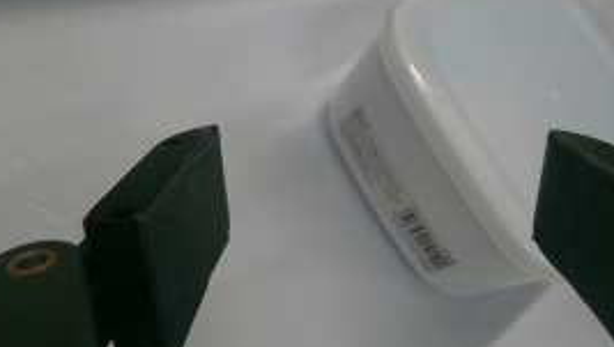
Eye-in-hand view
Camera distance of the white lidded container at column 518, row 95? (in cm) Answer: 17.1 centimetres.
Camera distance of the spot at pixel column 284, row 244? (in cm) Answer: 18.5 centimetres.
Camera distance of the spot at pixel column 318, row 228? (in cm) Answer: 19.4 centimetres.
Camera distance of the spot at pixel column 35, row 253? (in cm) Answer: 7.6 centimetres.
Camera distance of the spot at pixel column 97, row 152? (in cm) Answer: 17.2 centimetres.
Camera distance of the spot at pixel column 233, row 313? (in cm) Answer: 16.8 centimetres.
How far does the white lidded container at column 518, row 95 sit from the spot at pixel column 284, row 244? (in cm) Answer: 10.0 centimetres.
the spot at pixel column 334, row 95 further than 30 centimetres from cam
Write 1 for yes and 0 for no. Answer: 0
